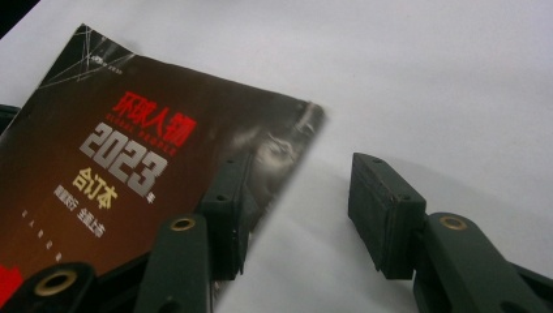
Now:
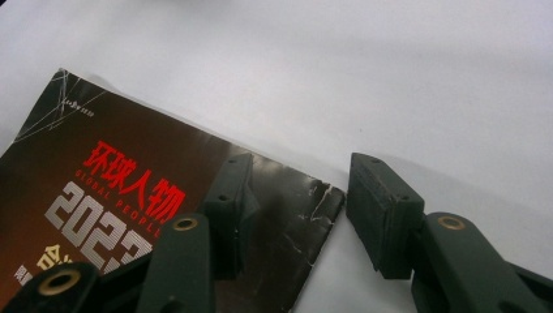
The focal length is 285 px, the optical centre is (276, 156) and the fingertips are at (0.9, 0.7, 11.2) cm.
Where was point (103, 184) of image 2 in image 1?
[128, 122]
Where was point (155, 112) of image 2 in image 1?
[176, 67]
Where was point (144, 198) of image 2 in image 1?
[162, 128]
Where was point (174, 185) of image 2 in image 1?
[187, 117]
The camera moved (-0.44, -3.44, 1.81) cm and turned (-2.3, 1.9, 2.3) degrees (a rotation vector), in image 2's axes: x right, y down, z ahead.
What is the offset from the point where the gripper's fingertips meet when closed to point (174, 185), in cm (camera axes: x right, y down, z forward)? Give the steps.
Match in image 1: (187, 117)
Lens distortion: small
Corrected for the turn = (187, 117) rotated by (2.3, -1.9, -2.3) degrees = (174, 109)
Disparity in y = 109 - 185 = -76 px
Pixels from centre = 109 - 156 = -47 px
Depth = (focal length * move down - pixels from centre * move ahead) / disparity = (285 * (-3.44) - (-47) * 1.81) / (-76) = (-980.4 - (-85.07)) / (-76) = -895.33 / (-76) = 11.8 cm
Right of the camera = (x - centre x) * depth / focal length = (174 - 276) * 11.8 / 285 = -4.2 cm
Down from the camera = (y - centre y) * depth / focal length = (185 - 156) * 11.8 / 285 = 1.2 cm
Offset = (right, down, depth) - fingertips = (-4.2, 1.2, 11.8) - (0.9, 0.7, 11.2) = (-5.1, 0.5, 0.6) cm
Between the fingers? no
